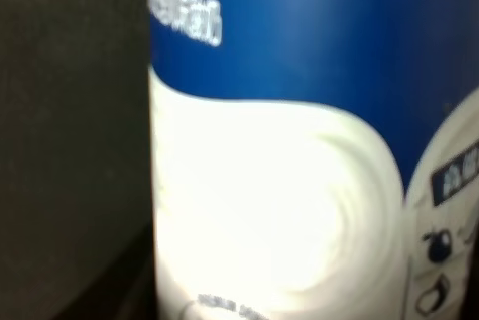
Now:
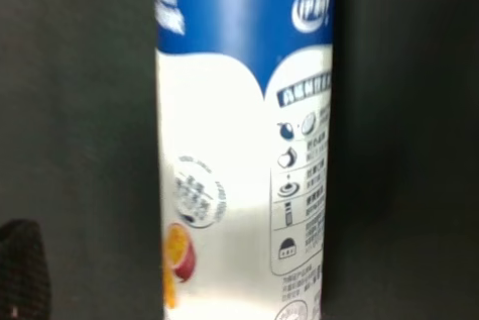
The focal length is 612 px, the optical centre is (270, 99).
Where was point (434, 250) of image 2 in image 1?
out of view
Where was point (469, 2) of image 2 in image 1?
out of view
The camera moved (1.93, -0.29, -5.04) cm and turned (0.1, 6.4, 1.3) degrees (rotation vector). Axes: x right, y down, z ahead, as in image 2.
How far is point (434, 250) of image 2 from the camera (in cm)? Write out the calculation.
Match in image 1: out of view, so can't triangulate
Estimated depth ≈ 23.8 cm
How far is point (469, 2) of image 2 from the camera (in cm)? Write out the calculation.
Match in image 1: out of view, so can't triangulate
Estimated depth ≈ 20.7 cm
